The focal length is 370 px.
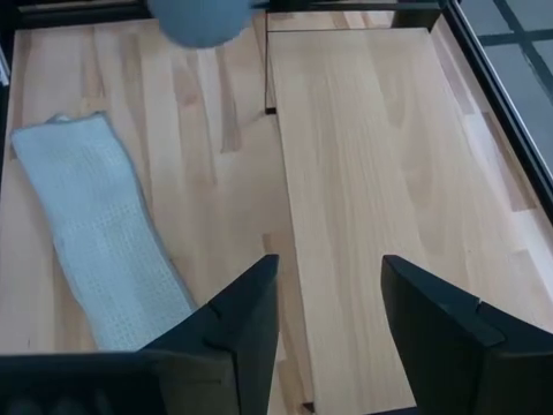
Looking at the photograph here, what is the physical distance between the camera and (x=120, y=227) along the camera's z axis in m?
0.480

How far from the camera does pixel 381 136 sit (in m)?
0.381

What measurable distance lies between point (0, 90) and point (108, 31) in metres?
0.181

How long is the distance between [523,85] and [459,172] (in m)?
1.783

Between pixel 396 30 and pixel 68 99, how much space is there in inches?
18.50

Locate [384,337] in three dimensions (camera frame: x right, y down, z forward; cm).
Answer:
(8.9, 10.6, 30.2)

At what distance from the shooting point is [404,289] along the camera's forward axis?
8.9 cm

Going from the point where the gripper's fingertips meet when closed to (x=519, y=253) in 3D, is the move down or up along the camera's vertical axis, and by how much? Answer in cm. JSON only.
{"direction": "down", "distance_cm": 4.4}

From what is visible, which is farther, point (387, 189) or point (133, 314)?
point (133, 314)

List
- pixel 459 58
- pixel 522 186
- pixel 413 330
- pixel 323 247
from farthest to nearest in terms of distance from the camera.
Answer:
pixel 459 58, pixel 522 186, pixel 323 247, pixel 413 330

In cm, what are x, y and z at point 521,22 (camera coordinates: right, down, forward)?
(132.0, -99.9, 190.5)

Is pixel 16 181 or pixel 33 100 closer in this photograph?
pixel 16 181

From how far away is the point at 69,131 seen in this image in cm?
53.0

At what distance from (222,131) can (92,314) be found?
0.288 m

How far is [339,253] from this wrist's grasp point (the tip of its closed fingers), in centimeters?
22.7

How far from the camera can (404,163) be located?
36.8 cm

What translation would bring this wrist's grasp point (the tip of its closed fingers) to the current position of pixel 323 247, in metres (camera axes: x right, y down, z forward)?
(0.023, 0.017, 0.225)

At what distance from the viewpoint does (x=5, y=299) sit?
1.494ft

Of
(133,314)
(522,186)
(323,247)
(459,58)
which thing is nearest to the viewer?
(323,247)

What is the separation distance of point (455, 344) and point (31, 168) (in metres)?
0.566

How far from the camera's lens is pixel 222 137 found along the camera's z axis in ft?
1.802

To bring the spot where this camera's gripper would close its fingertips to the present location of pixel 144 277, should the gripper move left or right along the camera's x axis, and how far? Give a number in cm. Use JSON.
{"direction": "left", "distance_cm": 17.3}

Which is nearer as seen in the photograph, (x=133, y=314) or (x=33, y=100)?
(x=133, y=314)

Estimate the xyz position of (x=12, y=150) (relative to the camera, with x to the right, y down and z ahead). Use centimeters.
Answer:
(-35.6, -7.7, 53.2)

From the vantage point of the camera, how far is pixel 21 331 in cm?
44.2

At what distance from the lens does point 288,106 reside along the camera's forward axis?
1.290 feet

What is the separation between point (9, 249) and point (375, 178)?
442 mm
